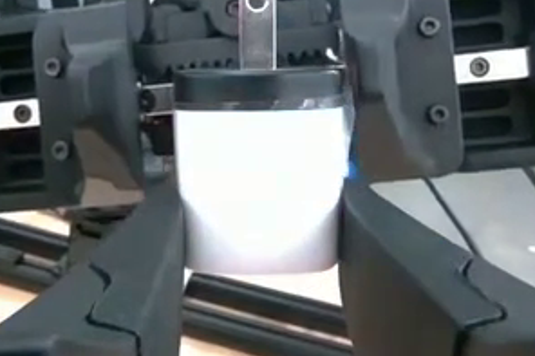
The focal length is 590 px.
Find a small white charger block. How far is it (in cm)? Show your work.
Pixel: (261, 118)
Opposite edges: (259, 71), (265, 273)
Apparent span = sqrt((265 - 259)^2 + (273 - 71)^2) = 202 px
Actual span: about 3.4 cm
Distance = focal length * actual span / apparent span = 590 * 3.4 / 202 = 9.9 cm
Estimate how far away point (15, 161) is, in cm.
18.9
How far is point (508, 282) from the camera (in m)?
0.07
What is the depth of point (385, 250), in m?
0.08
